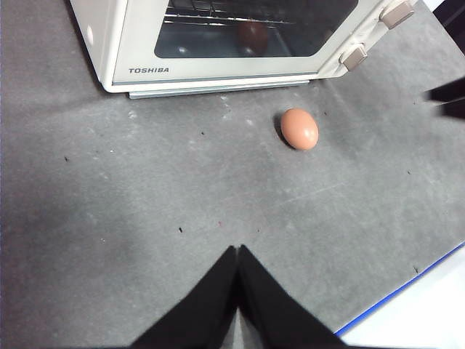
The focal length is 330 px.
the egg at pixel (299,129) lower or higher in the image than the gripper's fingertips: higher
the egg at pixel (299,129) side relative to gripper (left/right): right
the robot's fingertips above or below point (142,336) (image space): above
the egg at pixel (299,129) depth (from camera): 425 millimetres
